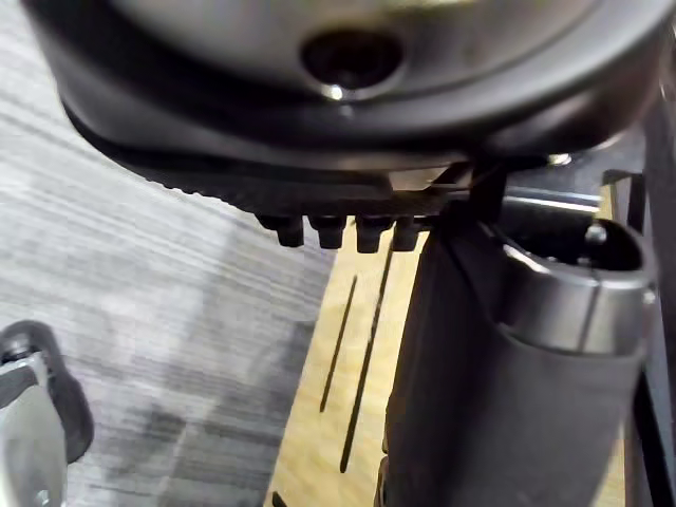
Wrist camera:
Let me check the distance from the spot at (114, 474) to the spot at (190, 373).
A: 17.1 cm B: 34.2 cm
A
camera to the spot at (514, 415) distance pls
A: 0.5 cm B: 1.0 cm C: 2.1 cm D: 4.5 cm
D
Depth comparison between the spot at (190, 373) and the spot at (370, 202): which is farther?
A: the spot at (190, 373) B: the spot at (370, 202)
A
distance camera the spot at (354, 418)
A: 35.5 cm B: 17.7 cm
A
